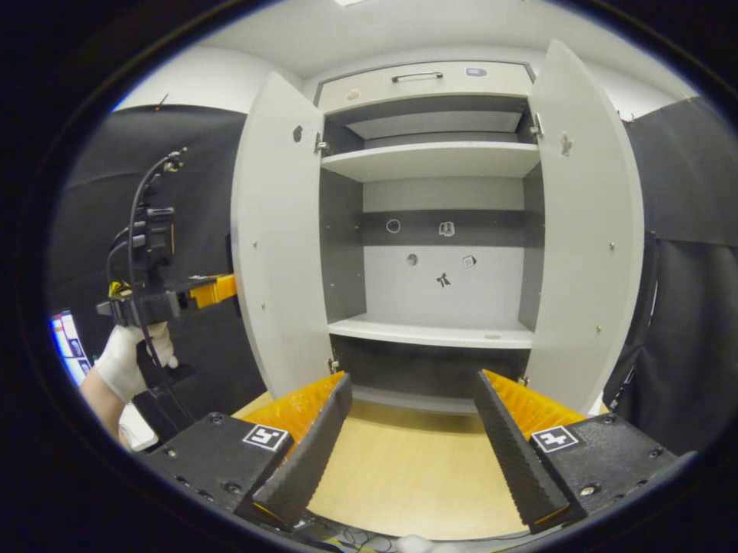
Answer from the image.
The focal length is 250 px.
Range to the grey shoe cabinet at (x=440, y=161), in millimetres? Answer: I'd estimate 490 millimetres.
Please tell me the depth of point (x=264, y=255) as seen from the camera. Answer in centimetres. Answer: Looks like 38.1 centimetres.
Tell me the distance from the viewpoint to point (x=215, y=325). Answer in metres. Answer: Maybe 0.982 metres.
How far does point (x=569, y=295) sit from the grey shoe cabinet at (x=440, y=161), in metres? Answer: About 0.420 metres apart.
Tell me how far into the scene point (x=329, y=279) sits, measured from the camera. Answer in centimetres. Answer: It's 62.0 centimetres away.
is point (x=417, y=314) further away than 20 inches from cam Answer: yep
